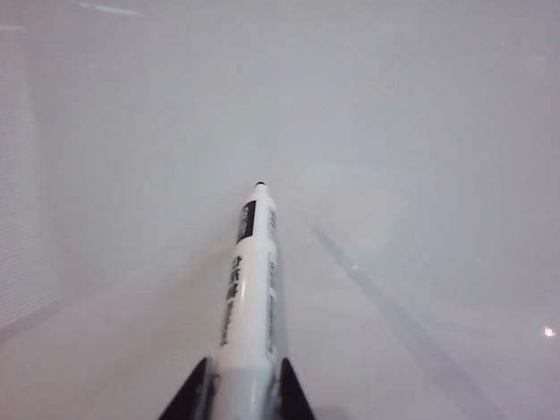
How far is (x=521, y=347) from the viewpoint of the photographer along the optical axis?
18.3cm

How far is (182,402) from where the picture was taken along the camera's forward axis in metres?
0.082

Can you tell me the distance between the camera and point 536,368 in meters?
0.181

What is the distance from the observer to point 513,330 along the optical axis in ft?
0.602

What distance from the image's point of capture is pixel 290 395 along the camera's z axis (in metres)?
0.084

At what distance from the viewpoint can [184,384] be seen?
8.6cm

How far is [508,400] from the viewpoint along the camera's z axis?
0.189 meters
